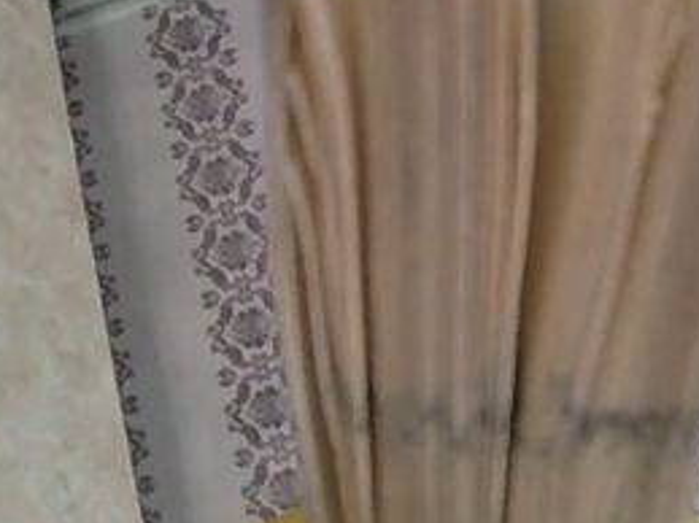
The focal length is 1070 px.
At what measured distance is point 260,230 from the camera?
2.681ft

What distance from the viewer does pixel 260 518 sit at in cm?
79.3

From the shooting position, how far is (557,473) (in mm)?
56

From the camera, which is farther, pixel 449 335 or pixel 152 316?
pixel 152 316

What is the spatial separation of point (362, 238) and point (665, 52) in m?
0.018

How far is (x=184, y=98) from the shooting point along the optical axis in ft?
2.782

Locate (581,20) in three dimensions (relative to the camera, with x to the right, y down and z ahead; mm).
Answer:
(11, -12, 50)

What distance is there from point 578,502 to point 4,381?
0.621 metres

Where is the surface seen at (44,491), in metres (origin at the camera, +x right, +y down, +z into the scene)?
(-0.171, 0.129, 0.646)

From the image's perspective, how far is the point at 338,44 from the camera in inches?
2.06

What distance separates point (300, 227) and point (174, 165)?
0.803m

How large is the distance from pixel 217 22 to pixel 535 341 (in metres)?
0.823

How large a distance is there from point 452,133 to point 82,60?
2.841 ft

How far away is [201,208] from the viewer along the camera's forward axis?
834 millimetres

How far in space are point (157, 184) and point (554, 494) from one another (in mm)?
808

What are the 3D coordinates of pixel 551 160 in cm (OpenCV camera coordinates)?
(1.0, -0.5, 5.2)

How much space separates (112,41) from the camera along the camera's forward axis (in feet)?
2.857

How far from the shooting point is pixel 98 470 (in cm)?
70.7

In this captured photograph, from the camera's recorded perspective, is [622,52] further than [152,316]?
No

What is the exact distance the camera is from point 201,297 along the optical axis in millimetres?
826
